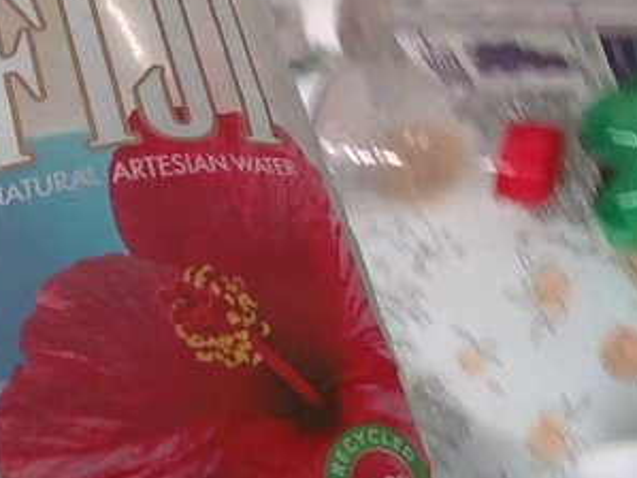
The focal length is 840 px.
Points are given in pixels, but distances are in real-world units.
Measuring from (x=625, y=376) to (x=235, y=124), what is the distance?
0.886 ft

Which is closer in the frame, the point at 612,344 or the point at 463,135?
the point at 612,344

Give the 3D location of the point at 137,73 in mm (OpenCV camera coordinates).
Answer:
(-18, -16, 82)

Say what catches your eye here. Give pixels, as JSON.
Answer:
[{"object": "clear Fiji bottle", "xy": [165, 278]}]

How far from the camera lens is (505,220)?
1.161 ft

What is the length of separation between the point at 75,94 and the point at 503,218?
29.2 cm

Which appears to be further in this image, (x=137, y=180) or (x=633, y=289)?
(x=633, y=289)

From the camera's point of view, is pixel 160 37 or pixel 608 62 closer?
pixel 160 37

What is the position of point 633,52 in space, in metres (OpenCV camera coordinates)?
(0.106, -0.064, 0.302)

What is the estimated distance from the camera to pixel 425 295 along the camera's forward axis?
1.183 ft

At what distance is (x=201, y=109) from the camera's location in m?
0.084

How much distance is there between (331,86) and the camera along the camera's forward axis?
0.338 meters

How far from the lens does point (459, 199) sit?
1.197 feet

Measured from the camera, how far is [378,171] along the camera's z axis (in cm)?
37.8

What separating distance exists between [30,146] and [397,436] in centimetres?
4.4

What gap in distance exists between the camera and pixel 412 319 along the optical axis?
36.0 centimetres

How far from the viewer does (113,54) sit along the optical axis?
0.082 metres
